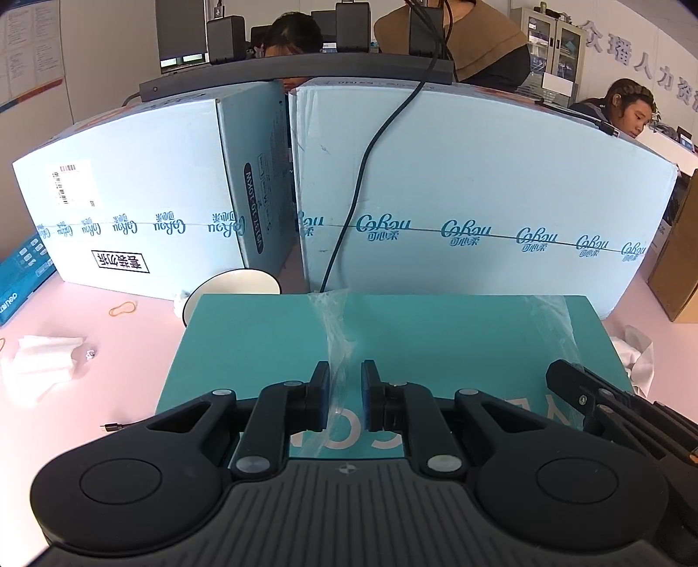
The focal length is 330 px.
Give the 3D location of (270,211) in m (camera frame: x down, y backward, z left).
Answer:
(-0.104, -0.400, 0.098)

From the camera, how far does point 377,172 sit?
278 mm

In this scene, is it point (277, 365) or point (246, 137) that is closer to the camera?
point (277, 365)

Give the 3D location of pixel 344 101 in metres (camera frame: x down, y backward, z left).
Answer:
(-0.158, -0.236, 0.002)

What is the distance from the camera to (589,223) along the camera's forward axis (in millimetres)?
287

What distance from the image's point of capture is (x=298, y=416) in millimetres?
98

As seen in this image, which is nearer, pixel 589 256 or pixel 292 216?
pixel 589 256

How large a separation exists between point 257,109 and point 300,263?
0.796 ft

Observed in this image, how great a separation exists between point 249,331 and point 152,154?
243 mm

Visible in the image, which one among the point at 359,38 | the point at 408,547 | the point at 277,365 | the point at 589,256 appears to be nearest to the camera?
the point at 408,547

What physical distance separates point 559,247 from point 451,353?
0.791ft

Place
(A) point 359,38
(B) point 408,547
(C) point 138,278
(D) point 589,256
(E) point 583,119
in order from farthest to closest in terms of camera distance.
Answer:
(C) point 138,278 > (D) point 589,256 > (A) point 359,38 > (E) point 583,119 > (B) point 408,547

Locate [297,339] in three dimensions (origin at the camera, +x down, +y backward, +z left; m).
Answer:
(0.026, -0.178, 0.028)

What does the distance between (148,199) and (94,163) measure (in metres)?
0.10

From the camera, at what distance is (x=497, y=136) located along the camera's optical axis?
24.3 centimetres

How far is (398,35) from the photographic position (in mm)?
648

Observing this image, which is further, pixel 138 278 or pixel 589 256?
pixel 138 278

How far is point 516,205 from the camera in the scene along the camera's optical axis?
0.29m

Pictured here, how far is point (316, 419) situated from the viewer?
99 millimetres

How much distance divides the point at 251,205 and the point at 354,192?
12.3 cm

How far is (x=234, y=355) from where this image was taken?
167 millimetres

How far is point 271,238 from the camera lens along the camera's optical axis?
0.41 metres

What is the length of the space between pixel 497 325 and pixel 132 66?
9.448 ft
